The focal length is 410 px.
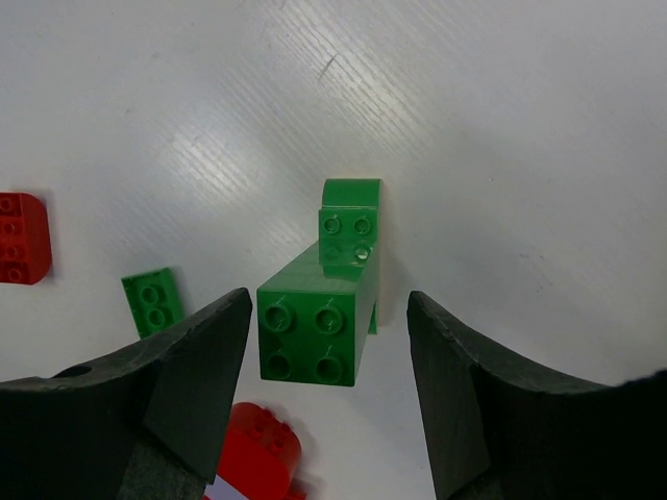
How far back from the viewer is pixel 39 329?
306 millimetres

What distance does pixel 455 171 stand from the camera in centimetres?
23.9

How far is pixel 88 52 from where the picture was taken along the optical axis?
10.13 inches

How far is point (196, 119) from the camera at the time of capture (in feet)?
0.837

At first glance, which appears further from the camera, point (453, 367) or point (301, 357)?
point (301, 357)

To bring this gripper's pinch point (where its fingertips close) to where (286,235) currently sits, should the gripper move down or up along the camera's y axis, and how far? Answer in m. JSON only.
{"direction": "up", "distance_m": 0.026}

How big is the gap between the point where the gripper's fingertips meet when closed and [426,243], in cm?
11.8

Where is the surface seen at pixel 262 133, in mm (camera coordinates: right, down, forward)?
(-49, -70, 251)

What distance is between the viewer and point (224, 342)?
0.397 ft

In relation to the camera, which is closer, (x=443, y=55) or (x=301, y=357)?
(x=301, y=357)

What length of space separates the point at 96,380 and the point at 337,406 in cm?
23.3

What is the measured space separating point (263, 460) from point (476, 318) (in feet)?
0.541

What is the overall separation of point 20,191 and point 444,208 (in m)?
0.290

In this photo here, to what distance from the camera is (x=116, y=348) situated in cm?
29.9

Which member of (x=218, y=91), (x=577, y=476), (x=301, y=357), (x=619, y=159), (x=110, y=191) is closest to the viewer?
(x=577, y=476)

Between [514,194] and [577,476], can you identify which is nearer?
[577,476]

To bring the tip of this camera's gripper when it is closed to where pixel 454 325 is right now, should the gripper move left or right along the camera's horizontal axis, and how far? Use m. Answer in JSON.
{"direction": "right", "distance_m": 0.034}

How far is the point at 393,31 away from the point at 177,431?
0.224 metres

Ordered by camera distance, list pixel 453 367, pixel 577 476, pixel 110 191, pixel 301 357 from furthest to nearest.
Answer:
pixel 110 191
pixel 301 357
pixel 453 367
pixel 577 476

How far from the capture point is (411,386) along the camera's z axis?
10.64 inches

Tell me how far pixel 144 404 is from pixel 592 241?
24.5 cm

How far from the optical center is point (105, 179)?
27.3 centimetres

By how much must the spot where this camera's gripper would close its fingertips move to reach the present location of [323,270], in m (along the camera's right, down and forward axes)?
(-0.002, -0.010, 0.014)

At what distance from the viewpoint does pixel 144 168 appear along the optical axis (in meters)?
0.267

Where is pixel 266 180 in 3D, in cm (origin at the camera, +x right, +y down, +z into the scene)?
(-4.7, -4.2, 25.7)

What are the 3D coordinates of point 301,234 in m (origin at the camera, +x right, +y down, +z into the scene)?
(-0.025, -0.008, 0.260)

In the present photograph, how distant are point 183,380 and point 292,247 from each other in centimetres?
17.4
